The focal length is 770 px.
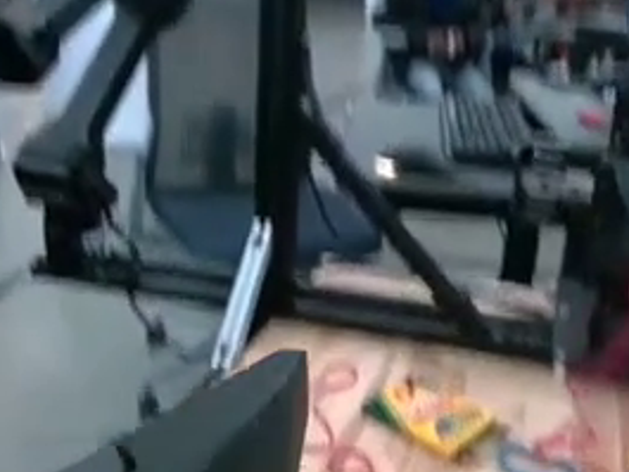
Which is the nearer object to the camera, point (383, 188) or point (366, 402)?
point (366, 402)

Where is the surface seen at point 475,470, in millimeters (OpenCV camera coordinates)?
(130, 189, 607)

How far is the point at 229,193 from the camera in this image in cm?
218.4

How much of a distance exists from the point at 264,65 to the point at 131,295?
1.025 ft

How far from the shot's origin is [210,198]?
2.130 metres

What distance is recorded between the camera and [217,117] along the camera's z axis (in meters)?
2.228

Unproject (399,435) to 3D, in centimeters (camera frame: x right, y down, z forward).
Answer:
(7.4, 16.9, 65.2)

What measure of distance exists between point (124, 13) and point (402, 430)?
0.510 meters

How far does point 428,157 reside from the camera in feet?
3.791

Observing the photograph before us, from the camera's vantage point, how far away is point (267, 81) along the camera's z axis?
75.5 centimetres

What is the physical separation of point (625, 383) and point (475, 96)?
3.230ft

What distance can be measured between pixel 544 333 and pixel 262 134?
0.354 m

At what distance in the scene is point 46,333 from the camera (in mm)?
2570

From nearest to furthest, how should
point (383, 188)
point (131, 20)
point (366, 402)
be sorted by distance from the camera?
point (366, 402) → point (131, 20) → point (383, 188)

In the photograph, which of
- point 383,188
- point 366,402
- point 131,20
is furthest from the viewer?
point 383,188

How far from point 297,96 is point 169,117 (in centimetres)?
143.4

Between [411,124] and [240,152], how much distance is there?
0.978 metres

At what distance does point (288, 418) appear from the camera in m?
0.097

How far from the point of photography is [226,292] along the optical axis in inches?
34.08

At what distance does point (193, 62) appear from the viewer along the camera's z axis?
2.146 m

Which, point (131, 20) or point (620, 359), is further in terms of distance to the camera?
point (131, 20)

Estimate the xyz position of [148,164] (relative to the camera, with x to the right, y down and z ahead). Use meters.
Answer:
(-0.422, -0.185, 2.123)

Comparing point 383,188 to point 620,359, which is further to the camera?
point 383,188
